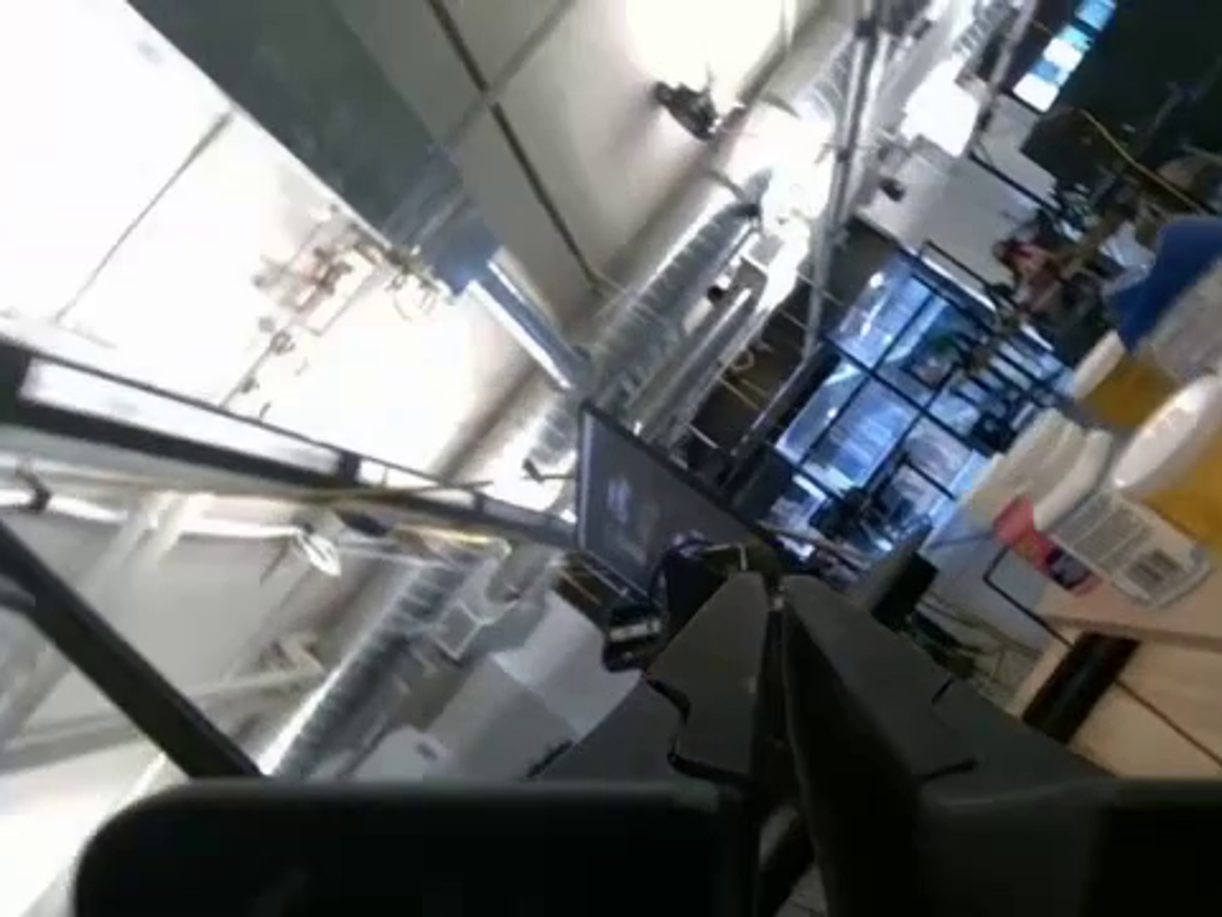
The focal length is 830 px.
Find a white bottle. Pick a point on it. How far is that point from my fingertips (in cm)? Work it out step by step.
Where the fingertips would meet: at (780, 605), depth ~ 10.9 cm
White bottle: at (1129, 546), depth ~ 33.0 cm
Forward = object depth - fingertip depth = 33.0 - 10.9 = 22.1 cm
Right of the fingertips ~ 16.1 cm
Down from the fingertips ~ 1.4 cm
Straight-line distance = sqrt(forward**2 + right**2 + down**2) = sqrt(22.1**2 + 16.1**2 + 1.4**2) = 27.4 cm
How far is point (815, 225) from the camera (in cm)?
560.3
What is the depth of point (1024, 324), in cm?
520.7
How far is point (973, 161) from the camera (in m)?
5.25
